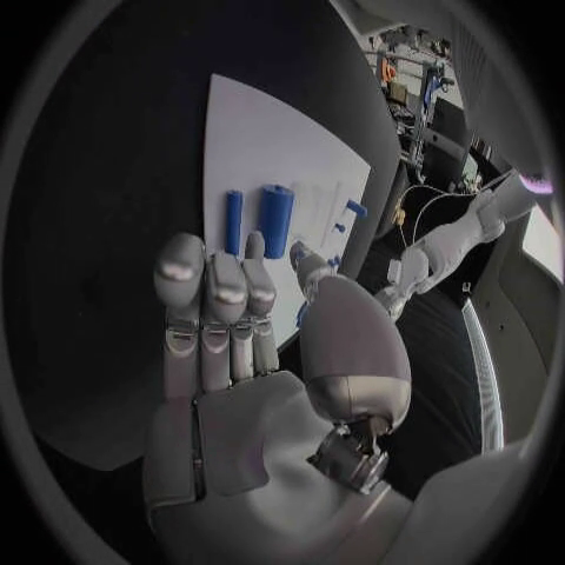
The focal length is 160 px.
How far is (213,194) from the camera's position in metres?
0.121

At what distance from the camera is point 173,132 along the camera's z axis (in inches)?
3.11

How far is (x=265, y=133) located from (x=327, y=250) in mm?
242

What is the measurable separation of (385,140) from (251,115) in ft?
1.404

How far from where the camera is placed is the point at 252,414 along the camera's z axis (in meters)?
0.063

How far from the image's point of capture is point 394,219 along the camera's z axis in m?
1.652

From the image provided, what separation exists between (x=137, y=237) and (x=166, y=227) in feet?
0.084

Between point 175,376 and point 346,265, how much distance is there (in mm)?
538

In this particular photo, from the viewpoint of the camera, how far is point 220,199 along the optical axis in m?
0.127

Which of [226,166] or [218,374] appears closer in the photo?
[218,374]

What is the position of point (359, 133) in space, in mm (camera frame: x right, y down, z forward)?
(151, -218, 221)

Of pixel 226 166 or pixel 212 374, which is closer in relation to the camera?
pixel 212 374

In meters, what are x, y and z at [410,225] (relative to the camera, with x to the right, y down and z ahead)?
(2.351, -0.799, 2.178)

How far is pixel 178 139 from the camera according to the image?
0.275ft

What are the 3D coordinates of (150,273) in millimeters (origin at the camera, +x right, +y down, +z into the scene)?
(-113, -6, 114)

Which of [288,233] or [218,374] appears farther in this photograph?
[288,233]

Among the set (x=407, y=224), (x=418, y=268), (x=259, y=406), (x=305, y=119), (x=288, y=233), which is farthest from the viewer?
(x=407, y=224)

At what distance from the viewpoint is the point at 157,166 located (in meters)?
0.083

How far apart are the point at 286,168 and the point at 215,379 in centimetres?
17.0

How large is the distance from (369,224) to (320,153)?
0.434m

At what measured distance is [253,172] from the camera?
136 millimetres

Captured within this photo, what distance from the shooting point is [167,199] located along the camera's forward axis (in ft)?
0.328

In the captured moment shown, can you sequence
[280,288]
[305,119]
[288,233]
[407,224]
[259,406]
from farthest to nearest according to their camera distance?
[407,224]
[280,288]
[288,233]
[305,119]
[259,406]
